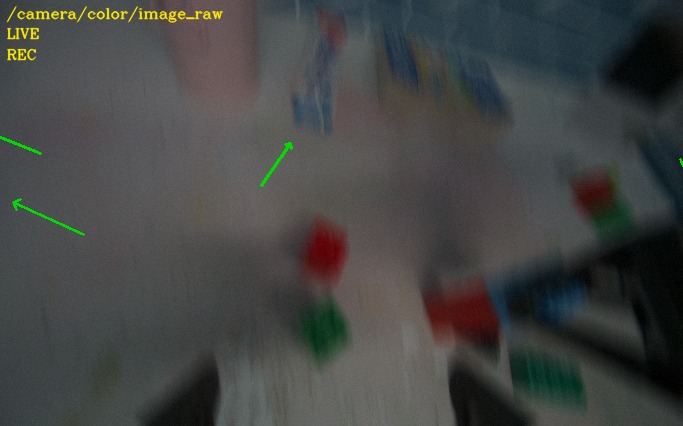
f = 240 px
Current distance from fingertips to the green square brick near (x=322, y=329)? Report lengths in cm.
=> 8.5 cm.
